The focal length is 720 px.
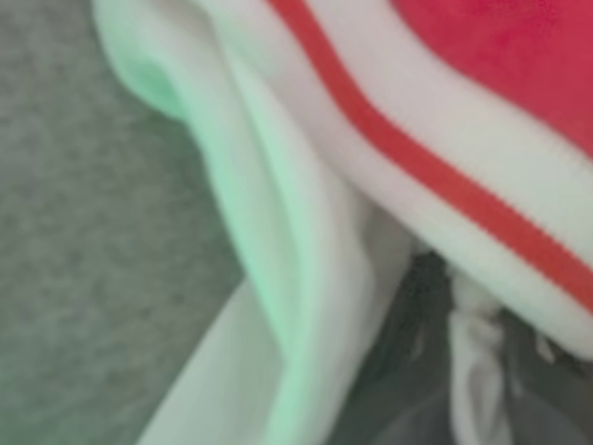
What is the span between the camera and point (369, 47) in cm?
7.4

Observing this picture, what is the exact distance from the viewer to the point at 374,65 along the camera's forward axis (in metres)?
0.075

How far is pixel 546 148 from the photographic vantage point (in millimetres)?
72

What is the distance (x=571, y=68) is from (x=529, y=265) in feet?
0.072

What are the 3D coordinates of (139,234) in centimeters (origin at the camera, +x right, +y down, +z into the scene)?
(-1.6, 0.1, 8.5)

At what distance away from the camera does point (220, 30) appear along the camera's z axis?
0.249ft

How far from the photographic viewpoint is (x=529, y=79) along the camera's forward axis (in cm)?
7.3

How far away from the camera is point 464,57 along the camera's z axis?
0.246ft

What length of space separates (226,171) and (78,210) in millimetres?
15

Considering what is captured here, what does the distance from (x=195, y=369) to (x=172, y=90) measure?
0.098 ft

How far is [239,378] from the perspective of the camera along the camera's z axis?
3.16 inches

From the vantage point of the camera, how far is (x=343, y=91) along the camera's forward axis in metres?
0.075

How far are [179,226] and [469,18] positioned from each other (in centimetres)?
4.0

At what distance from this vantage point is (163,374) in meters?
0.083

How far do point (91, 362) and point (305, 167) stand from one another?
2.9 cm

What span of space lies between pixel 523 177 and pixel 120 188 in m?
0.043

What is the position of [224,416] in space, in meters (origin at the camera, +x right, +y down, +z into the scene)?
(-0.007, 0.019, 0.079)

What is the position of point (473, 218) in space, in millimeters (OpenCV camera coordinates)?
(18, 0, 73)
